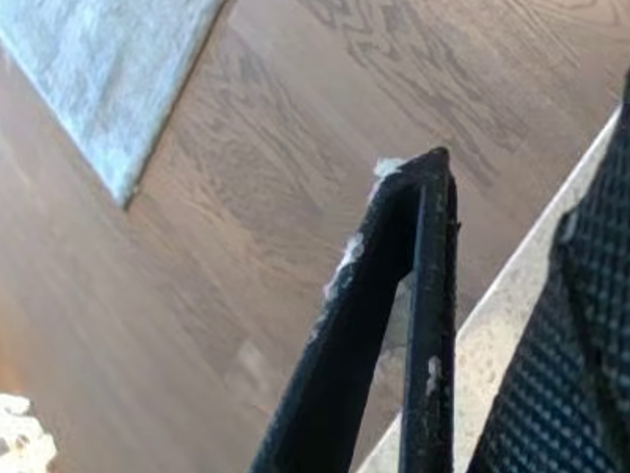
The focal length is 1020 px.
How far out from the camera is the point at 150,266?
2125mm

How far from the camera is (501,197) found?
58.52 inches

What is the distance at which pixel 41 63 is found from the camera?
2.37 m

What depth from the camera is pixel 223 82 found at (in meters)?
1.93

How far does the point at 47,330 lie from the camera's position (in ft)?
7.93

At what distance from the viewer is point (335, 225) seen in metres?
1.72

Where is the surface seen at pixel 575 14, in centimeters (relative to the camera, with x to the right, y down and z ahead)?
(36.5, -31.2, 137.3)

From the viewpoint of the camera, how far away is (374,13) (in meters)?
1.65

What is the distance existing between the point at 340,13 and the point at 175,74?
1.490ft

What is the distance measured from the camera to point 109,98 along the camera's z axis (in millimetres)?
2190

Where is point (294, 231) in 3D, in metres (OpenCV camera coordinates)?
(-0.030, -0.010, 1.811)

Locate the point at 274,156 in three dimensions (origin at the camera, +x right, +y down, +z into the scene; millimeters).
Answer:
(-67, -145, 1841)

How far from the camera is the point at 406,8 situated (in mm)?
1597
